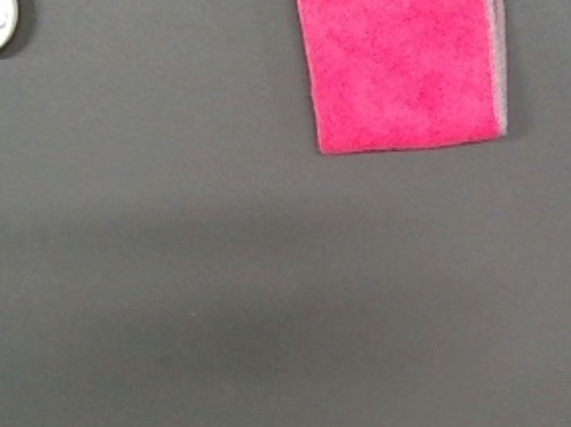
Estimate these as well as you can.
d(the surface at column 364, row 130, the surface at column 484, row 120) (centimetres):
7.6
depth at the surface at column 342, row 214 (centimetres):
52.1
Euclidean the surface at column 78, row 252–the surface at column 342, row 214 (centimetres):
19.4
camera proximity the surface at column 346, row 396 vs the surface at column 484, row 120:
surface at column 484, row 120
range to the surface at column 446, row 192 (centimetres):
50.2
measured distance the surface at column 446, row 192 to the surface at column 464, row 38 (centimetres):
10.1
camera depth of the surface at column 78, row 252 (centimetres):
57.2
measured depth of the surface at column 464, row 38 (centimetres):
46.4
